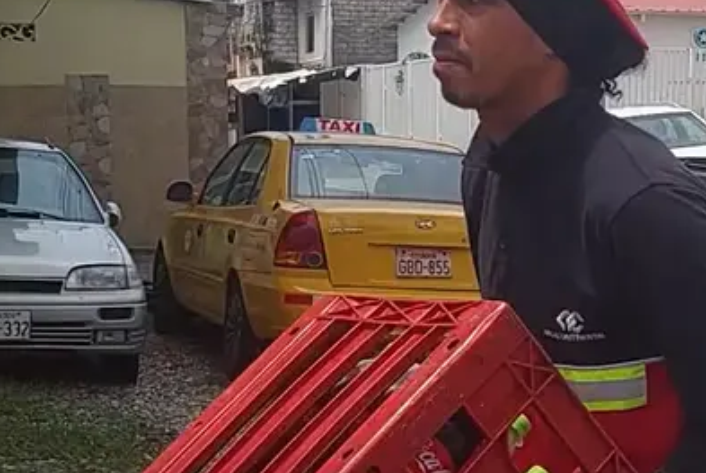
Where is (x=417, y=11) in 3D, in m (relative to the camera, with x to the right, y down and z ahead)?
(1.44, -5.02, 37.39)

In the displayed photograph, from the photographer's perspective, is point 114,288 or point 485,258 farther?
point 114,288

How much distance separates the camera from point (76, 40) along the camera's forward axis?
18352 mm

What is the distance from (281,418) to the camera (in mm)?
2199

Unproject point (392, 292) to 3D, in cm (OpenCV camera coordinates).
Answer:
(22, 30, 911)

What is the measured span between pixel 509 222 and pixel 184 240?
918cm

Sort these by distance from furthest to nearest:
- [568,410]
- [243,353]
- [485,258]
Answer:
[243,353]
[485,258]
[568,410]

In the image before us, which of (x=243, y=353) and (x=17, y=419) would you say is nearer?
(x=17, y=419)

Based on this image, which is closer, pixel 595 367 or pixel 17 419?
pixel 595 367

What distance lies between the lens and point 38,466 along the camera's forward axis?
24.4 ft

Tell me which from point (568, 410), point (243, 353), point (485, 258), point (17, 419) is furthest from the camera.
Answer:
point (243, 353)

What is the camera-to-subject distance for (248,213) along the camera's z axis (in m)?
9.88

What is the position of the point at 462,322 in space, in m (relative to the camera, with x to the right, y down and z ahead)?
(0.13, 0.11, 2.06)

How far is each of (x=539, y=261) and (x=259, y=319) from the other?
284 inches

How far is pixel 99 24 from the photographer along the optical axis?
1841cm

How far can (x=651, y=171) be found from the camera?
2131 millimetres

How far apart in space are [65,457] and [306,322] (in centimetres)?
541

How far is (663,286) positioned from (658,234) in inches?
2.5

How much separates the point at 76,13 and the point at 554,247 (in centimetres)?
1668

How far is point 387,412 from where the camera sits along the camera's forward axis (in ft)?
6.47

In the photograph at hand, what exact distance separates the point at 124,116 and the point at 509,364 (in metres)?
16.8

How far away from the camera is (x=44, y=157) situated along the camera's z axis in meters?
10.6

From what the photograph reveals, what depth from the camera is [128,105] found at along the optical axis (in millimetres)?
18512
